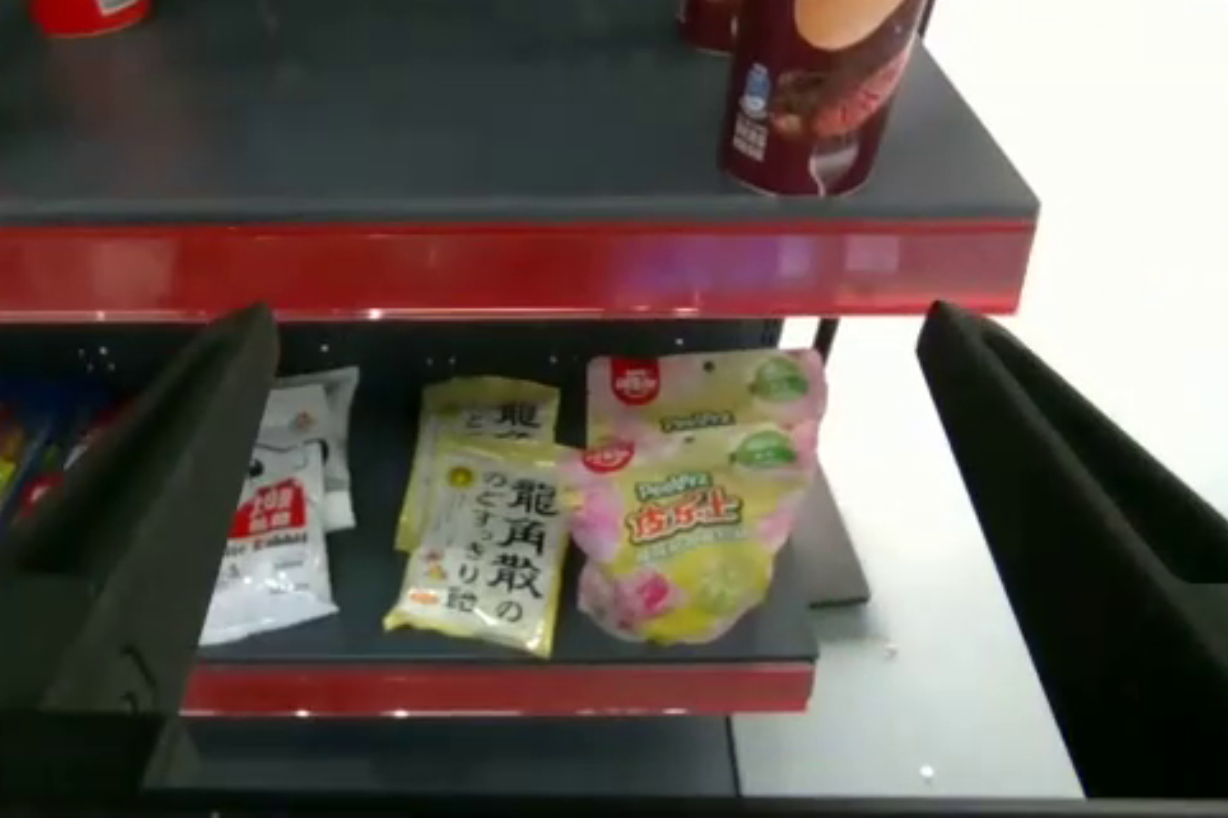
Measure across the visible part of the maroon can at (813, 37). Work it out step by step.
Real size ~ 6.1 cm
Opposite edges: (745, 26), (908, 54)
Size in the image = sqrt((908 - 745)**2 + (54 - 26)**2) = 165 px
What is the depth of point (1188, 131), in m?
2.30
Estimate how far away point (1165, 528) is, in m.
0.09
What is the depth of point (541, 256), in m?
0.34
